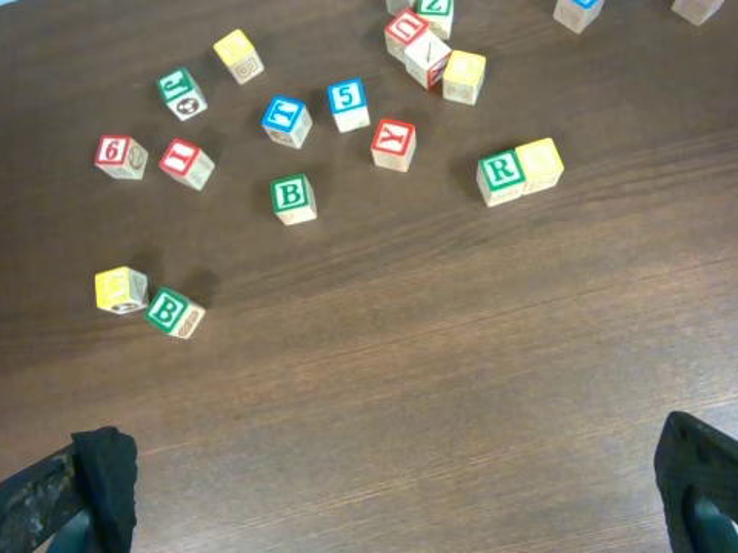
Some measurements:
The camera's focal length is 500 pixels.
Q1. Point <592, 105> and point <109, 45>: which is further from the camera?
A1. Point <109, 45>

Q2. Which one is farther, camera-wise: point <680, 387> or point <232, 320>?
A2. Point <232, 320>

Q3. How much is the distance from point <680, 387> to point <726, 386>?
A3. 1.3in

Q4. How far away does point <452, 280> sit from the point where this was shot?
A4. 16.2in

